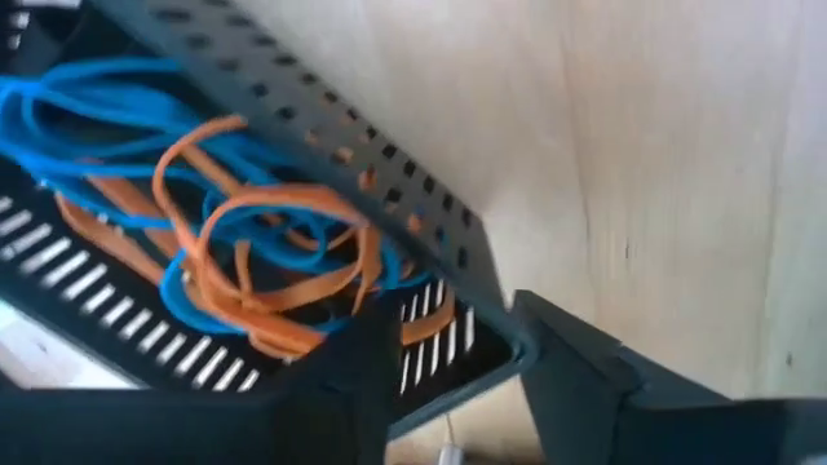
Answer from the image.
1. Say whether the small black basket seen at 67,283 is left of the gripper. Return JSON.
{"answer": true}
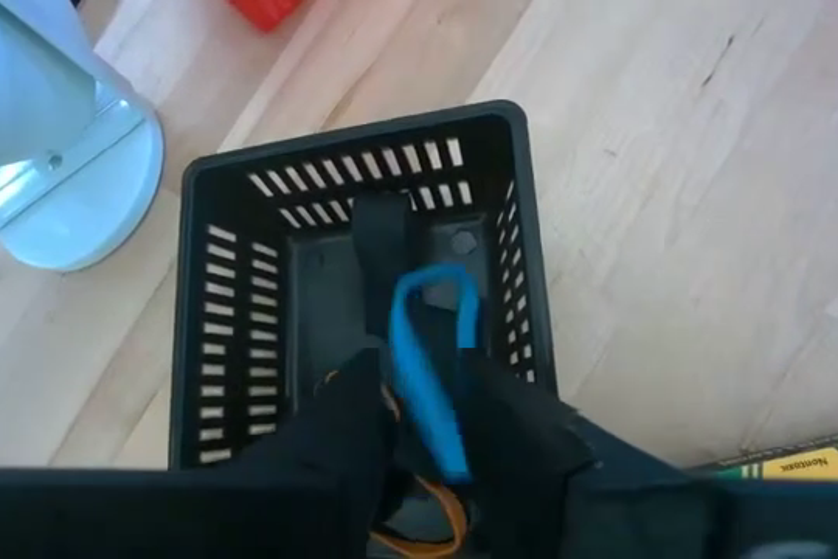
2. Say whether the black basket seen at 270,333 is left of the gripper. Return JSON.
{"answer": true}
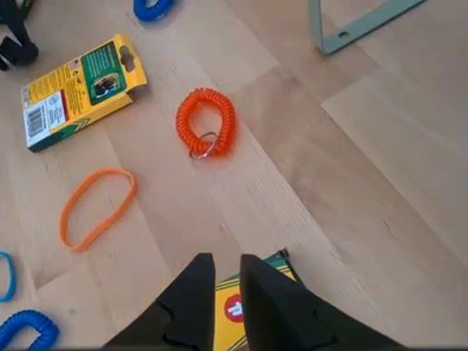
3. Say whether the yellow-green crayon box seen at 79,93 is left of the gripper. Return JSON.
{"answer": true}
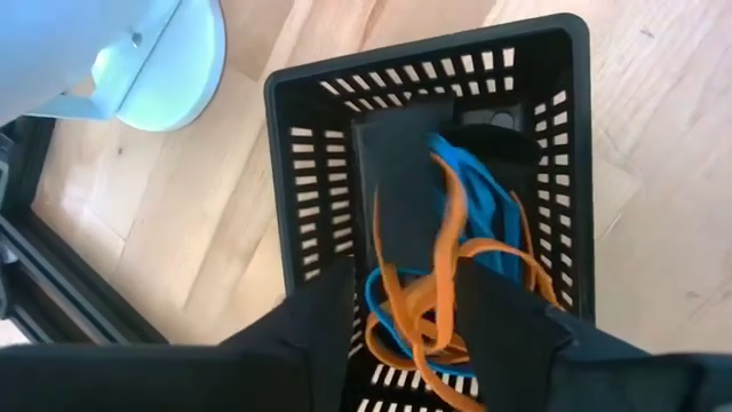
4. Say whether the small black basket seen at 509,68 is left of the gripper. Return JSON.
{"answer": false}
